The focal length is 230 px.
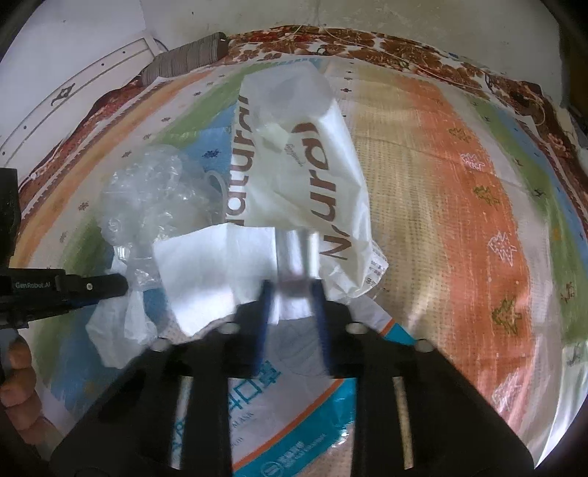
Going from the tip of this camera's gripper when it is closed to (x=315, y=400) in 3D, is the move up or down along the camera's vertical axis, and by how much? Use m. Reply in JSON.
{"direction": "down", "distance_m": 0.058}

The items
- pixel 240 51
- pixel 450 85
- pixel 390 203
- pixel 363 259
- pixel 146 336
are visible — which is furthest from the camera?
pixel 240 51

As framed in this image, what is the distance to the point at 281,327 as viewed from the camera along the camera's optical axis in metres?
0.132

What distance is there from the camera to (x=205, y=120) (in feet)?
1.060

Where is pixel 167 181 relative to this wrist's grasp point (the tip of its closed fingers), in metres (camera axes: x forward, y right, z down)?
(0.018, -0.093, -0.075)

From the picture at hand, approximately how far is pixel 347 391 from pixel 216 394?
0.088 meters

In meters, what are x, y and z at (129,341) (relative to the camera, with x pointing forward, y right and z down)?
(0.124, -0.123, 0.083)

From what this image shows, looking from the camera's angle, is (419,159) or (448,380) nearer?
(448,380)

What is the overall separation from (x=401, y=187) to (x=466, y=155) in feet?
0.497

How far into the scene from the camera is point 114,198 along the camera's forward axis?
0.433 ft

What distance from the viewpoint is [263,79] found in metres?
0.078

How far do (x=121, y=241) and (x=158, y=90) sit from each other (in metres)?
0.735

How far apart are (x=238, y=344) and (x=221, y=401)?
2.6cm

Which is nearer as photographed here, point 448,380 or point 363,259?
point 448,380

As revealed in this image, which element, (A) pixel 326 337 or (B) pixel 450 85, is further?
(B) pixel 450 85

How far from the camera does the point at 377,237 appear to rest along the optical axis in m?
0.170

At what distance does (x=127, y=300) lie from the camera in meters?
0.140

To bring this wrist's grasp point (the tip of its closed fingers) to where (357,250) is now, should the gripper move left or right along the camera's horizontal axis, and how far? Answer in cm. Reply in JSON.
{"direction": "right", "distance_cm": 3.0}

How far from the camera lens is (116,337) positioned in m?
0.125

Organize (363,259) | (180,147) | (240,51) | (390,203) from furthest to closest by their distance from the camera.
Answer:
(240,51) → (180,147) → (390,203) → (363,259)

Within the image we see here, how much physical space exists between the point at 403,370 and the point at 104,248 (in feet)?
0.903

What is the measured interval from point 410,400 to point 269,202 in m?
0.108

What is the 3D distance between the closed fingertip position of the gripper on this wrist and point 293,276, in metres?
0.020

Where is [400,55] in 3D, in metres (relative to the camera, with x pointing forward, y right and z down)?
(0.505, 0.355, -0.578)

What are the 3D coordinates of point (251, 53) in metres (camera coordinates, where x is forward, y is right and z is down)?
(0.604, -0.143, -0.633)

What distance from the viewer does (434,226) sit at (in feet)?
0.561

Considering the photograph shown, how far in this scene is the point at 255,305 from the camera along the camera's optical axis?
3.61 inches
